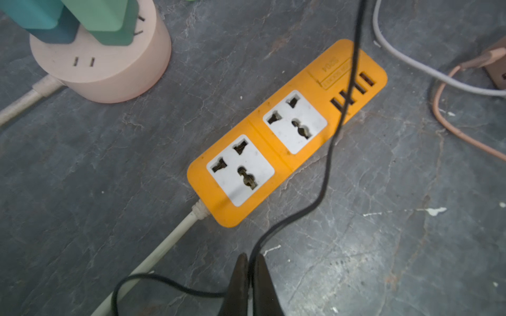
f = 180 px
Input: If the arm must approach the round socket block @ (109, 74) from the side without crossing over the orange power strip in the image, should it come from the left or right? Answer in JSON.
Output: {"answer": "left"}
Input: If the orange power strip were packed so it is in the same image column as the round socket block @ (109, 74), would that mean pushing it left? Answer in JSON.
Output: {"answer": "yes"}
